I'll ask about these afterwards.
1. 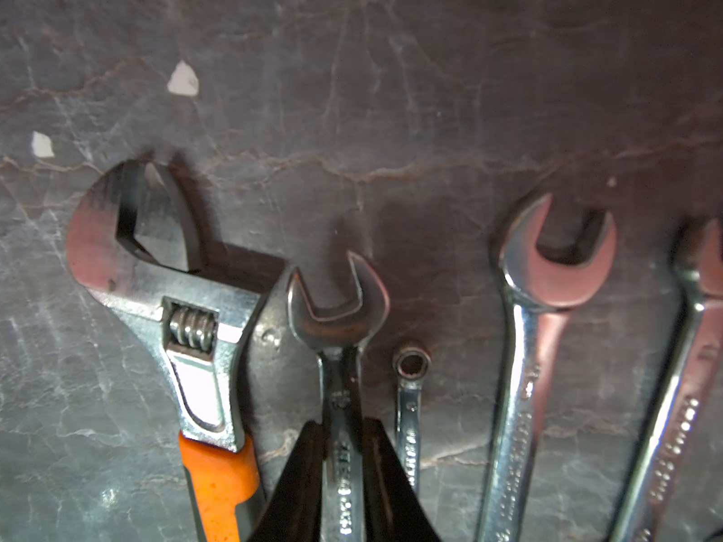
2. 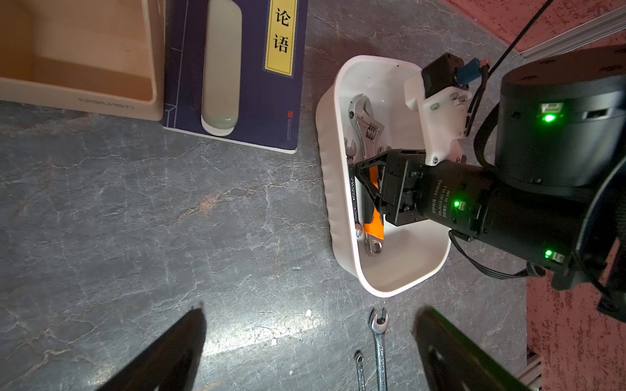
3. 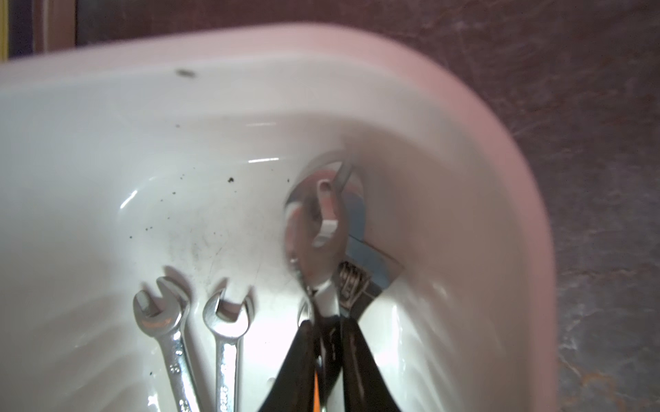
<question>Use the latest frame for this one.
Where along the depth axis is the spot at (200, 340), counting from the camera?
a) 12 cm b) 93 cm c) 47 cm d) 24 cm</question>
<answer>a) 12 cm</answer>
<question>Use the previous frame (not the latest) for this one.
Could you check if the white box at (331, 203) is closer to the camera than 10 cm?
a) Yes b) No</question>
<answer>b) No</answer>
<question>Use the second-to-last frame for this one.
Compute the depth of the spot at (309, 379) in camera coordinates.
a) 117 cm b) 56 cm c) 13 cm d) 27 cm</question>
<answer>d) 27 cm</answer>
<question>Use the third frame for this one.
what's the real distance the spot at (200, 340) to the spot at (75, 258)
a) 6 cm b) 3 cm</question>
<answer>a) 6 cm</answer>
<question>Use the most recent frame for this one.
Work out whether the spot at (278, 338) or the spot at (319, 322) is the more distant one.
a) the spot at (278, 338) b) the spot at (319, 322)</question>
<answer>a) the spot at (278, 338)</answer>
